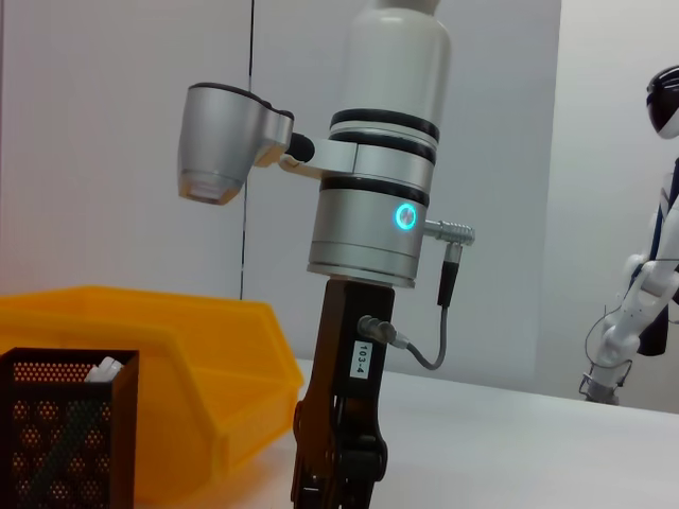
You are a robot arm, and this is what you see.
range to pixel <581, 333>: 228 centimetres
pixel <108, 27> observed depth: 64 centimetres
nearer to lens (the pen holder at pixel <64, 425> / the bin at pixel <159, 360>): The pen holder
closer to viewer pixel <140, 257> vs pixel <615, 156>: Pixel <140, 257>
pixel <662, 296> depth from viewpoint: 172 centimetres
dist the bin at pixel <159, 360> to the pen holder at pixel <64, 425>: 9 centimetres
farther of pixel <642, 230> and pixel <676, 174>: Pixel <642, 230>
